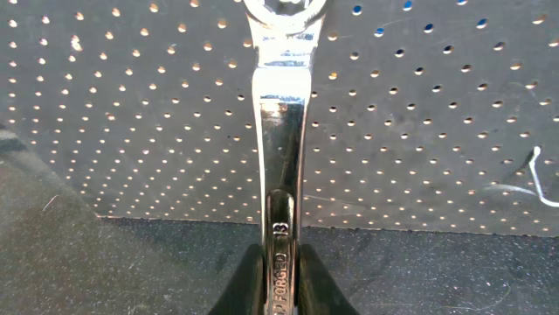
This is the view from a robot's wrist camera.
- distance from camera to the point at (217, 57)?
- It's about 18.5 centimetres away.
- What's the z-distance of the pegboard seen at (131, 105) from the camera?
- About 22.6 centimetres from the camera.
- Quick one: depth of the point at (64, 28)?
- Looks like 18.5 centimetres.
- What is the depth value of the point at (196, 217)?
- Roughly 33.8 centimetres.
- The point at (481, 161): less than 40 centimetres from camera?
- yep
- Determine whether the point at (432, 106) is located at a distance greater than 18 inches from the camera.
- nope
